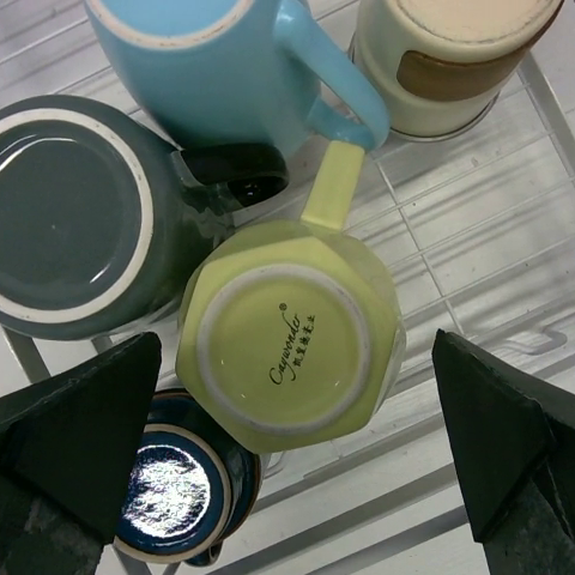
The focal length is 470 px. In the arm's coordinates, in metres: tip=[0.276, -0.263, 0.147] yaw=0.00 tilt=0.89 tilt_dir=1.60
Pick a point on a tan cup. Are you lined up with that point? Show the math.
Tan cup: at (458, 71)
Going straight down, the gripper lands at: (291, 368)
Offset right in the image ≈ 0.056 m
Offset up in the image ≈ 0.101 m
Image right, in the arm's axes = (cos(yaw), sin(yaw)) = (cos(0.00), sin(0.00)) = (1.000, 0.000)
Image up, in the arm's axes = (-sin(yaw), cos(yaw)) = (0.000, 1.000)
Move = offset right × image right + offset up × image up = 0.056 × (1.000, 0.000) + 0.101 × (0.000, 1.000) = (0.056, 0.101) m
New position = tip + move = (0.276, -0.263) + (0.056, 0.101) = (0.332, -0.162) m
Length of the move = √(0.056² + 0.101²) = 0.115 m
Lined up (within 0.02 m)? 0.115 ≥ 0.02, so no
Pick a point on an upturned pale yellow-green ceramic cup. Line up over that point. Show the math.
Upturned pale yellow-green ceramic cup: at (286, 353)
Going straight down, the gripper lands at: (291, 368)
Offset right in the image ≈ 0.000 m
Offset up in the image ≈ 0.006 m
Image right, in the arm's axes = (cos(yaw), sin(yaw)) = (cos(0.00), sin(0.00)) = (1.000, 0.000)
Image up, in the arm's axes = (-sin(yaw), cos(yaw)) = (0.000, 1.000)
Move = offset right × image right + offset up × image up = 0.000 × (1.000, 0.000) + 0.006 × (0.000, 1.000) = (0.000, 0.006) m
New position = tip + move = (0.276, -0.263) + (0.000, 0.006) = (0.276, -0.257) m
Length of the move = √(0.000² + 0.006²) = 0.006 m
Lined up to begin with (within 0.02 m)? 0.006 < 0.02, so yes
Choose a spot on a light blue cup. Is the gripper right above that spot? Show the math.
Light blue cup: at (205, 62)
Going straight down, the gripper lands at: (291, 368)
Offset right in the image ≈ -0.026 m
Offset up in the image ≈ 0.092 m
Image right, in the arm's axes = (cos(yaw), sin(yaw)) = (cos(0.00), sin(0.00)) = (1.000, 0.000)
Image up, in the arm's axes = (-sin(yaw), cos(yaw)) = (0.000, 1.000)
Move = offset right × image right + offset up × image up = -0.026 × (1.000, 0.000) + 0.092 × (0.000, 1.000) = (-0.026, 0.092) m
New position = tip + move = (0.276, -0.263) + (-0.026, 0.092) = (0.250, -0.171) m
Length of the move = √((-0.026)² + 0.092²) = 0.096 m
Lined up (within 0.02 m)? 0.096 ≥ 0.02, so no
